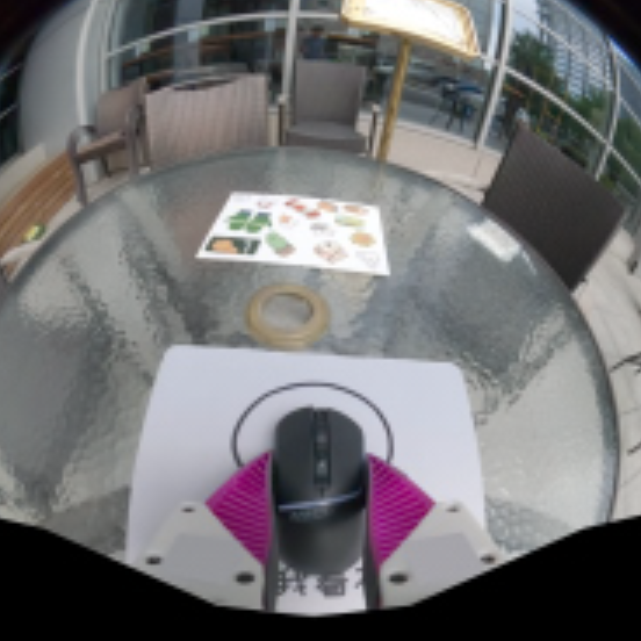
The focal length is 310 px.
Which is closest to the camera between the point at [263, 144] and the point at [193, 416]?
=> point at [193, 416]
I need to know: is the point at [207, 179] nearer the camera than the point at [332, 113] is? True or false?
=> true
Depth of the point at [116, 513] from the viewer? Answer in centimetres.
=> 15.0
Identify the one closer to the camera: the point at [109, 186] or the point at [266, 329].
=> point at [266, 329]
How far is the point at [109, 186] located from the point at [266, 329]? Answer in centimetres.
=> 287.0
